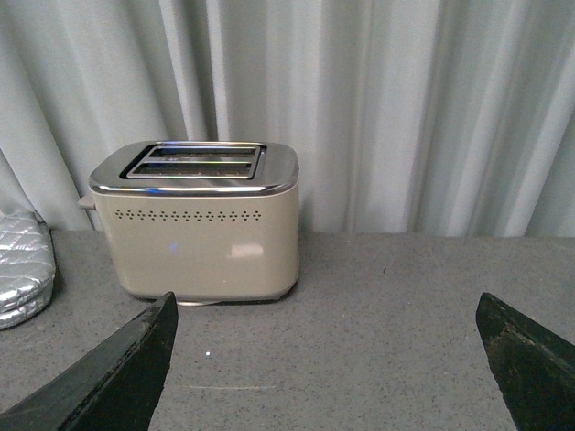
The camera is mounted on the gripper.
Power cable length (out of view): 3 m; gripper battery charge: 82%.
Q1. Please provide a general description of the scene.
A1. A cream-coloured toaster with a shiny metallic top stands on a grey surface, in front of a pale curtain. A silver, crinkled object is partly visible at the left edge. Two dark gripper fingers extend into view from the lower corners.

Q2. Now find how far pixel (x=205, y=323) is from the toaster located at (x=202, y=224). (Unit: m) Answer in a sentence.
A2. They're about 0.138 meters apart.

Q3. How much greater is the camera distance to pixel (x=215, y=137) than to the toaster located at (x=202, y=224)? (Unit: m) Tell me briefly.
A3. 0.192 meters.

Q4. Distance of pixel (x=375, y=95) relative to pixel (x=88, y=34)? (Unit: m) Tell me briefly.
A4. ~0.418 meters

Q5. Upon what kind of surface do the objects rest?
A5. A flat grey surface.

Q6. Find the distance between pixel (x=88, y=34) and the camera. (Unit: m) Answer in a sentence.
A6. I'd say 0.496 meters.

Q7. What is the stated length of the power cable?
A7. 3 m

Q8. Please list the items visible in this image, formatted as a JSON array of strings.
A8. ["toaster", "silver crinkled object", "curtain", "grey surface", "black gripper fingers"]

